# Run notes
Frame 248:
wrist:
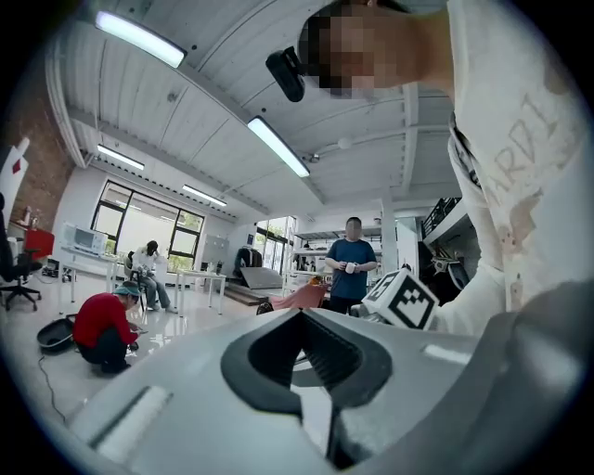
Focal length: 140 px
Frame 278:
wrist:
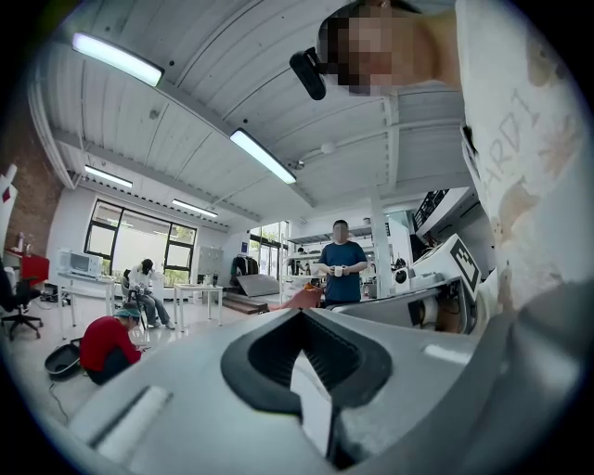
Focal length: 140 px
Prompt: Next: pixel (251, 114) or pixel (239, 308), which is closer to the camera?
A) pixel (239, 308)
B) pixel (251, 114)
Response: B

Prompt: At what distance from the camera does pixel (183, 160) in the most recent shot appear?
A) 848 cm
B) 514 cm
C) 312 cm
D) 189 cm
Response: D

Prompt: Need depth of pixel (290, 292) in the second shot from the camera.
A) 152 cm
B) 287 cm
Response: B

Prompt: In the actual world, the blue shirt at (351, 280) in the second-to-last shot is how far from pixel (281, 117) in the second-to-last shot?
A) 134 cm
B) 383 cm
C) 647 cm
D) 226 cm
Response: D

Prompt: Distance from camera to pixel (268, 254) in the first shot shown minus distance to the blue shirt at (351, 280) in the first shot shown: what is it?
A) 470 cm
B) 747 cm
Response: A

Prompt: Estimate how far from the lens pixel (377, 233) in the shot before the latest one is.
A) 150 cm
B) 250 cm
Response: B

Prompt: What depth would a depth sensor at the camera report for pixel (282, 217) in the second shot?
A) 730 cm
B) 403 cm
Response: B

